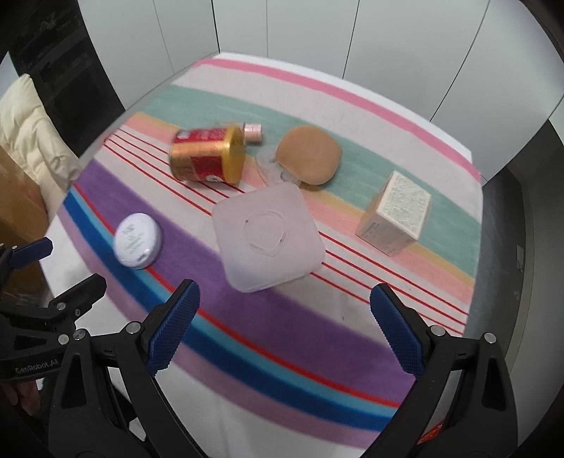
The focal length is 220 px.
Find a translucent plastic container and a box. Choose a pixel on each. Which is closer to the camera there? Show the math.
Translucent plastic container: pixel (269, 240), depth ≈ 19.2 cm
Box: pixel (392, 223), depth ≈ 14.8 cm
Comparison: 14.8 < 19.2
Closer: box
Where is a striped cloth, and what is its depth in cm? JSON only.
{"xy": [288, 369], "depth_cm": 14.9}
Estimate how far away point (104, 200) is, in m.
0.206
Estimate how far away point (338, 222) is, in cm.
20.0
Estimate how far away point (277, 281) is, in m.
0.178
